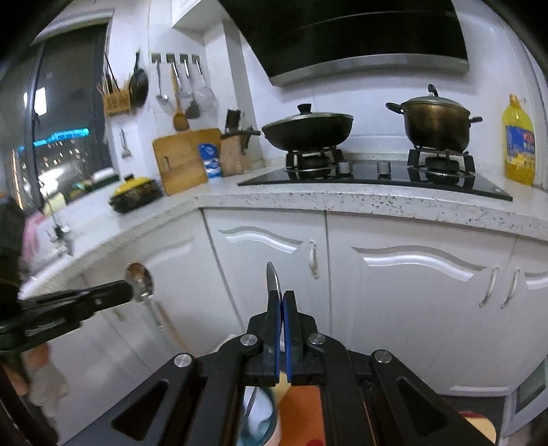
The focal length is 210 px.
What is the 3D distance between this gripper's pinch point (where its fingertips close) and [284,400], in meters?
0.275

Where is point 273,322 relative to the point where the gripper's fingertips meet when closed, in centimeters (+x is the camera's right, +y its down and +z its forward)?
(-0.2, 0.0, -3.5)

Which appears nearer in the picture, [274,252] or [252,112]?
[274,252]

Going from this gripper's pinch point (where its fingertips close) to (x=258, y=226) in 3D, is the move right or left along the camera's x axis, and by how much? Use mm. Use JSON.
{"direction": "left", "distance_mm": 51}

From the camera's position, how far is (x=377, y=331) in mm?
515

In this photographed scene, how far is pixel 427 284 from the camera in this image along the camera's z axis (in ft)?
1.226

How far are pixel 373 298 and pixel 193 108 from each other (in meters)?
1.125

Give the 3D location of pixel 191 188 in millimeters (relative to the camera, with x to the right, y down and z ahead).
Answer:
(-395, -259, 911)

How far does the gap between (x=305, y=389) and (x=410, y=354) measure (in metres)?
0.404

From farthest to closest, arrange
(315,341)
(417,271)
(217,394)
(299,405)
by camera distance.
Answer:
(417,271), (299,405), (315,341), (217,394)

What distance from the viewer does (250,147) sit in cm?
101.7

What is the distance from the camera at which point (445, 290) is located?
348 millimetres

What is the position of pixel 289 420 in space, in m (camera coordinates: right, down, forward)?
(0.022, 0.280, 0.248)

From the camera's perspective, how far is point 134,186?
2.404 feet

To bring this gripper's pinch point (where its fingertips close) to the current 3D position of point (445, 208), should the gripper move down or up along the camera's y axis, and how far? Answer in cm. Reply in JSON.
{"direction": "up", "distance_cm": 9.7}

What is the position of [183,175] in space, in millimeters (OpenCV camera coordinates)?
(-435, -317, 886)

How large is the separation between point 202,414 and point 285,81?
107.8 cm

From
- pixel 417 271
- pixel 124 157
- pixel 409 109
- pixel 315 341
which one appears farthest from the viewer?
pixel 124 157

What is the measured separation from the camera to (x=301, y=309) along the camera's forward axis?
65.5cm

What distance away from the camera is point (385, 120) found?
698 millimetres

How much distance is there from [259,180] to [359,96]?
0.616 metres

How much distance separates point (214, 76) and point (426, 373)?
1634mm

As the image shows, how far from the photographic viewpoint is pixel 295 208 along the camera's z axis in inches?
18.26

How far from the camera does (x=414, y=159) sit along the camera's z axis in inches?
20.15

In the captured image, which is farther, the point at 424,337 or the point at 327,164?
the point at 327,164

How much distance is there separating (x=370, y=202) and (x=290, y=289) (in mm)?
375

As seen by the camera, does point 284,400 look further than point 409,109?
No
